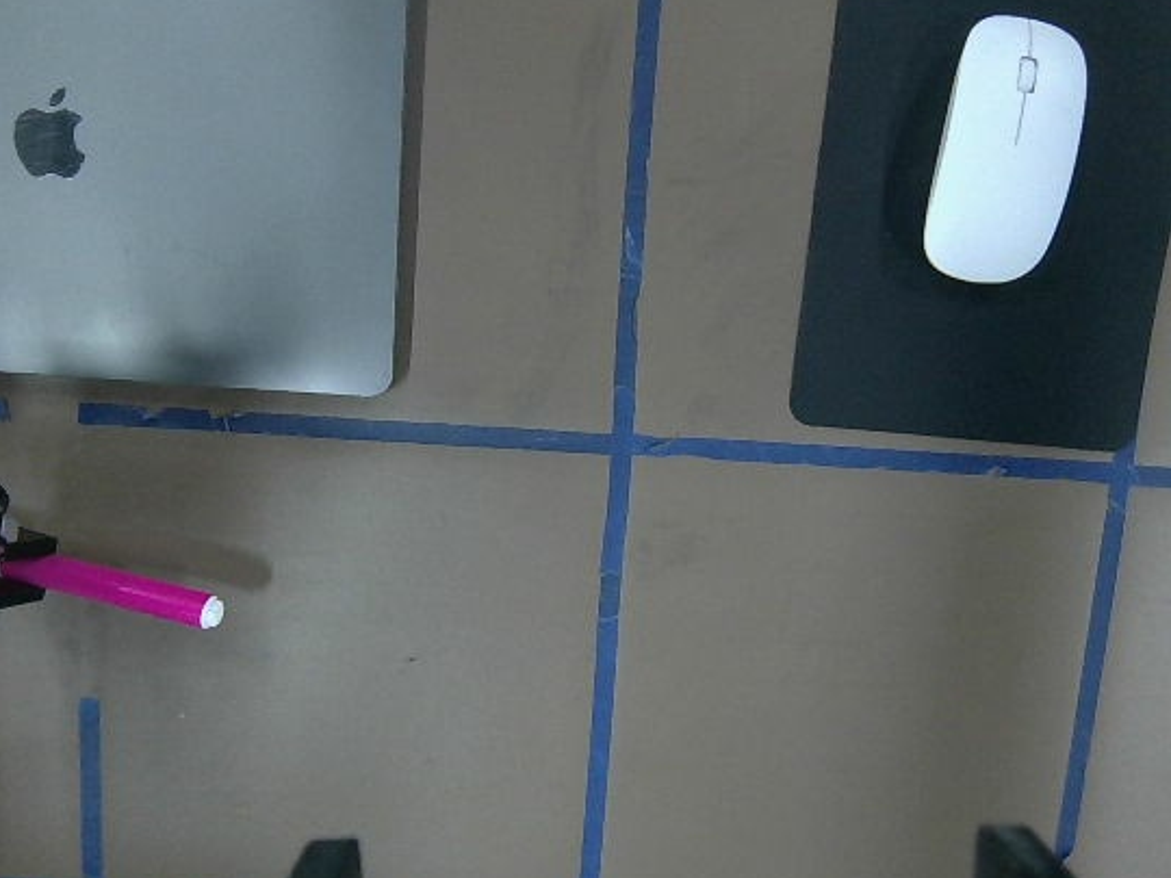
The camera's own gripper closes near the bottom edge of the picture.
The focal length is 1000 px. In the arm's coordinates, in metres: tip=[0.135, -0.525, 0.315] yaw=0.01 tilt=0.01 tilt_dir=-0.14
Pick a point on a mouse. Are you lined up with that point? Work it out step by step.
Mouse: at (1013, 118)
Spot straight below the gripper: (607, 551)
Offset right in the image ≈ 0.175 m
Offset up in the image ≈ 0.188 m
Image right, in the arm's axes = (cos(yaw), sin(yaw)) = (cos(0.01), sin(0.01)) = (1.000, 0.010)
Image up, in the arm's axes = (-sin(yaw), cos(yaw)) = (-0.010, 1.000)
Move = offset right × image right + offset up × image up = 0.175 × (1.000, 0.010) + 0.188 × (-0.010, 1.000) = (0.173, 0.190) m
Target = tip + move = (0.135, -0.525) + (0.173, 0.190) = (0.308, -0.335) m
Distance to move = √(0.173² + 0.190²) = 0.257 m
Lined up (within 0.02 m)? 0.257 ≥ 0.02, so no
